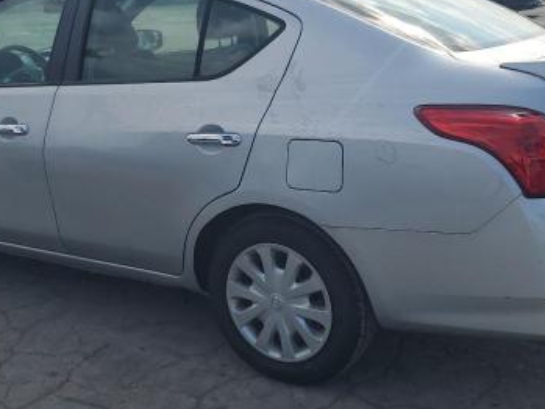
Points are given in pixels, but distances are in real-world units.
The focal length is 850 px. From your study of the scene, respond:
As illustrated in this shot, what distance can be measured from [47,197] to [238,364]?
1180 mm

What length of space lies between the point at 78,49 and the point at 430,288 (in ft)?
6.35

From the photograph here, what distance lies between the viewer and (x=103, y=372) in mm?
3653

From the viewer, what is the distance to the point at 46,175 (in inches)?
152

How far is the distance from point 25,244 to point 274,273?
1.48 m

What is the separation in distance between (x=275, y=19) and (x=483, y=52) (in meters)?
0.80

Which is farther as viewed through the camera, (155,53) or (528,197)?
(155,53)

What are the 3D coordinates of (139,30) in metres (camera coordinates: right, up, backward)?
(-0.59, 0.77, -3.70)

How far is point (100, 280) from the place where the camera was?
467cm

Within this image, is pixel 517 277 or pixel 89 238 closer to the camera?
pixel 517 277

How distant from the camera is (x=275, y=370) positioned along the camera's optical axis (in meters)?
3.45

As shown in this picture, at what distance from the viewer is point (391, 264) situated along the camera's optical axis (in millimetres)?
3052

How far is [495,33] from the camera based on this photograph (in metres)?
3.59

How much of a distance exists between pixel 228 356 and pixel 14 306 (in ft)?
4.27

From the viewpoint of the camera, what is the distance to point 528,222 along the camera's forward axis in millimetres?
2805

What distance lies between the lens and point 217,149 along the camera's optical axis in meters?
3.31

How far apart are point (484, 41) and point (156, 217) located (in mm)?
1528

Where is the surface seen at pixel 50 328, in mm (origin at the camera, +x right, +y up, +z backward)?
(-1080, -605, -4090)

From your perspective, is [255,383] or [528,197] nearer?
[528,197]

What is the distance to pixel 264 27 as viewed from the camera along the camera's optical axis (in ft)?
10.9

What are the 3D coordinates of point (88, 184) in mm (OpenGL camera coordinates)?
(-822, 87, -3739)
